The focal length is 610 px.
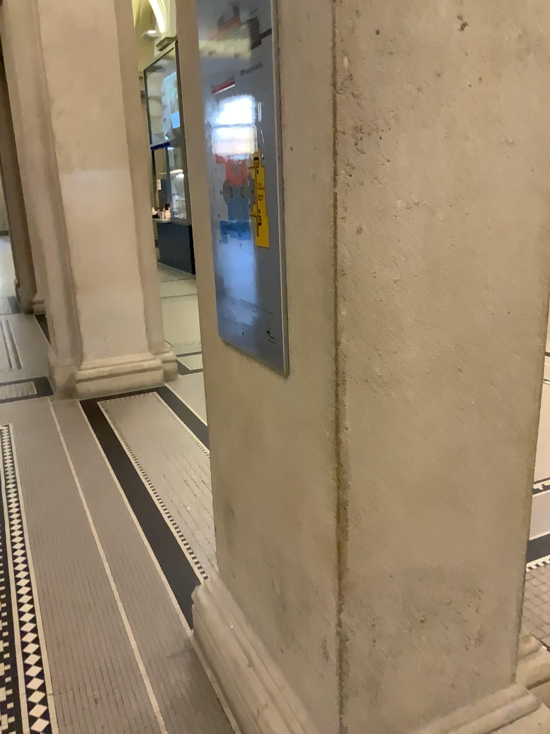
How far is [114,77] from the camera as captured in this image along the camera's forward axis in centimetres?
466

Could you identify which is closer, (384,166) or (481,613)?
(384,166)

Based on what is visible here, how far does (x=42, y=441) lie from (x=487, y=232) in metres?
3.50

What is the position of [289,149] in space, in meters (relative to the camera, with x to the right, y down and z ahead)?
(0.03, -0.41, 1.20)

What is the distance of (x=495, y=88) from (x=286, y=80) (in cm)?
40

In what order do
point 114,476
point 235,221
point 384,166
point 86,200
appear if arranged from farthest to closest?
1. point 86,200
2. point 114,476
3. point 235,221
4. point 384,166

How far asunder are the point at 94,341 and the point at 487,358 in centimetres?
414

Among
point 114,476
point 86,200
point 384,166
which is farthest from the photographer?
point 86,200

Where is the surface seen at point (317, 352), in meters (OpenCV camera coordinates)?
(0.09, -0.01, 1.22)

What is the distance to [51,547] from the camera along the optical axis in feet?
9.32

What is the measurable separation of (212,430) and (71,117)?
3.51 meters

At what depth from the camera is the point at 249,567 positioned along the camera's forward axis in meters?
1.83

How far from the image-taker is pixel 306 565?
56.5 inches

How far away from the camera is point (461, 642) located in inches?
59.5

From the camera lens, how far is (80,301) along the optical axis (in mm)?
4812

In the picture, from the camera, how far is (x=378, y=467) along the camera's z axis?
1271 mm

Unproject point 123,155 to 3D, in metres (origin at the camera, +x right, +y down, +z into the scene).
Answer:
(-1.21, -1.64, 4.90)

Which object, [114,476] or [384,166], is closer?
[384,166]

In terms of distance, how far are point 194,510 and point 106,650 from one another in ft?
3.21

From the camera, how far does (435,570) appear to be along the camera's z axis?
4.63ft

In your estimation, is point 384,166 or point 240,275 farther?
point 240,275

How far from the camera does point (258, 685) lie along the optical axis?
177 centimetres

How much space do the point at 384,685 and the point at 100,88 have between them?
4.46 m
